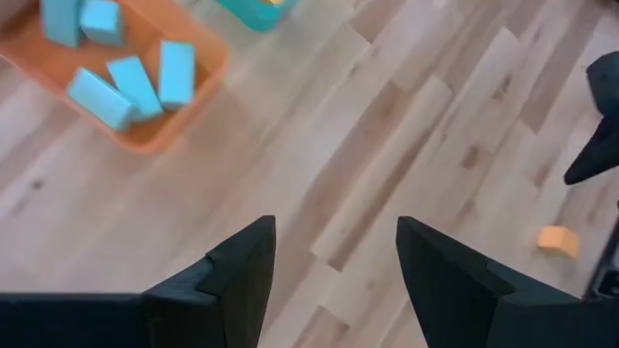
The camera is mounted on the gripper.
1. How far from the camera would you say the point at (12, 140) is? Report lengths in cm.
29.7
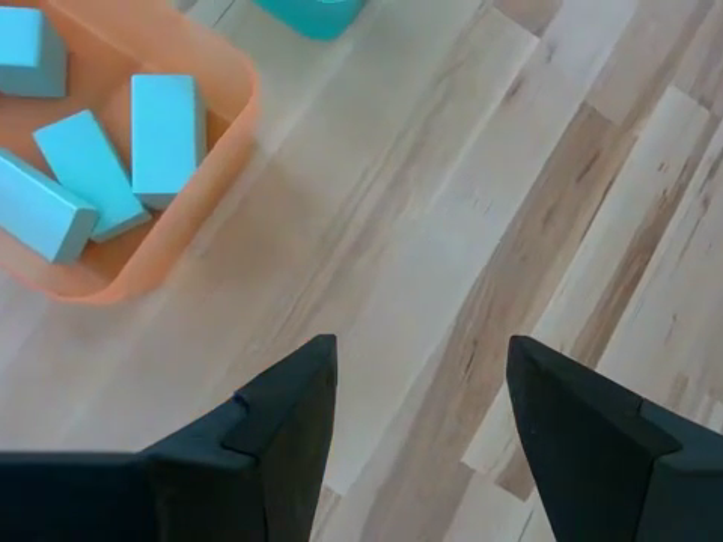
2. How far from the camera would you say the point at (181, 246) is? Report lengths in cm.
26.0
